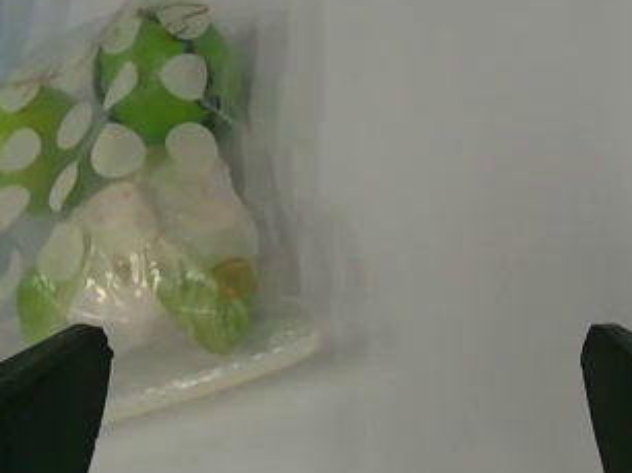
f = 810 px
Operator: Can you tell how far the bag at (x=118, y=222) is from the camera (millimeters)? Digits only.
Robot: 404
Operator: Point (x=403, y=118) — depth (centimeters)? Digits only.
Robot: 44.7
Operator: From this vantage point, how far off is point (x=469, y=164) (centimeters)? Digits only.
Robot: 41.7
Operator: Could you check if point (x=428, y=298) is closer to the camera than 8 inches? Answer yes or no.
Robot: no
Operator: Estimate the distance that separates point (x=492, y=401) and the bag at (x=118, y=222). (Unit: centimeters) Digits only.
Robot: 20.0
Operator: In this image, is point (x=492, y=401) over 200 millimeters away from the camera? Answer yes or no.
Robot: yes
